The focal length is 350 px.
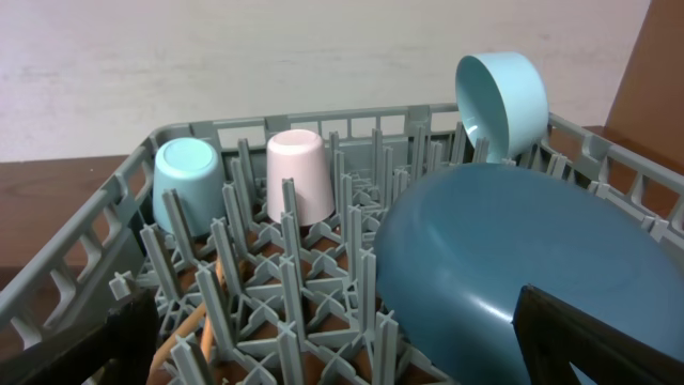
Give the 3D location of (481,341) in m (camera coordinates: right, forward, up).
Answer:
(0.074, 0.178, -0.078)

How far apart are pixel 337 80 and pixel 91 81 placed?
387 mm

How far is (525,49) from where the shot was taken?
56.8cm

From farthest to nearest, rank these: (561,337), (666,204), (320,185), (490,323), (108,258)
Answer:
(666,204), (320,185), (108,258), (490,323), (561,337)

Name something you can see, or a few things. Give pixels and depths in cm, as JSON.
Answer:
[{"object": "plate", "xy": [513, 266], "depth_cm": 19.2}]

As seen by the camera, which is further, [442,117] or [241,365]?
[442,117]

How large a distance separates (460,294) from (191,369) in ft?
0.478

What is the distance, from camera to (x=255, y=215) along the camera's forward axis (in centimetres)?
41.5

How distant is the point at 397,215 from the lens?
246 mm

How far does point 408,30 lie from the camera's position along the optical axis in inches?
21.19

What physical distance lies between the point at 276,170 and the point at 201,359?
19.7 centimetres

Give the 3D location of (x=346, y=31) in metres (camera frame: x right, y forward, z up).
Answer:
(0.013, 0.532, 0.245)

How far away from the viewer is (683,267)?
0.896 ft

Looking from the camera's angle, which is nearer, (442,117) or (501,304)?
(501,304)

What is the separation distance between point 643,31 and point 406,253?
0.646 m

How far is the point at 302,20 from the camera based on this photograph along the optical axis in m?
0.519

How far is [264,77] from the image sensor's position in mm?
555

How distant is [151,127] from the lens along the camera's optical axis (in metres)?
0.582
